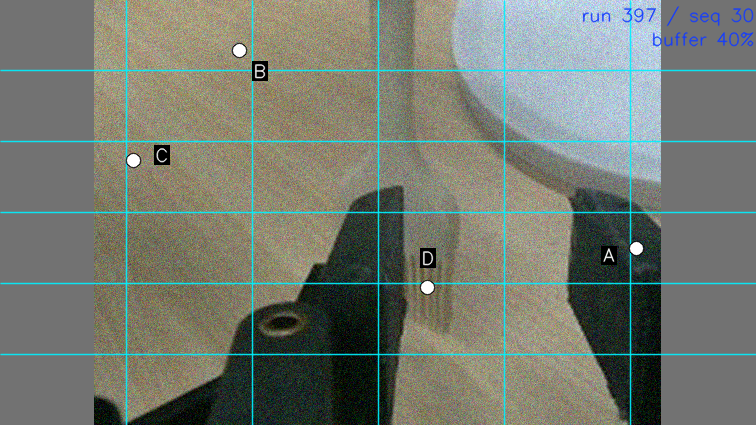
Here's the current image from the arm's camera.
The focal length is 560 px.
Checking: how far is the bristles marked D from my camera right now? 158 mm
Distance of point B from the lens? 306 mm
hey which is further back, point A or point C point C
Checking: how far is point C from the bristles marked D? 173 mm
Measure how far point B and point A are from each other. 271 mm
